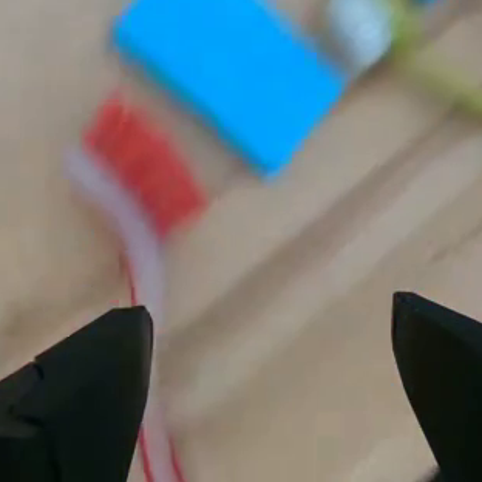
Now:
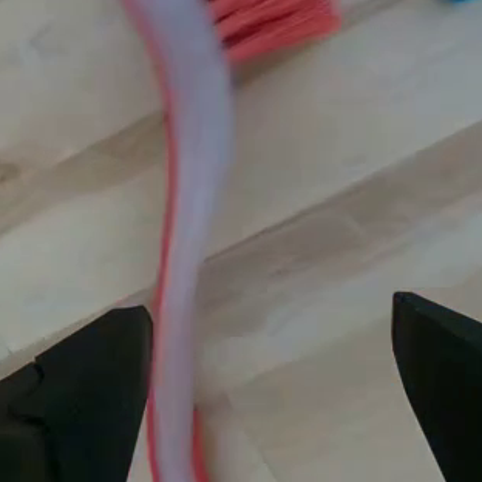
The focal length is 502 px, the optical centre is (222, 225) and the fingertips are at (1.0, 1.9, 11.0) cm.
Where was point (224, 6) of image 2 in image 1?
[140, 194]
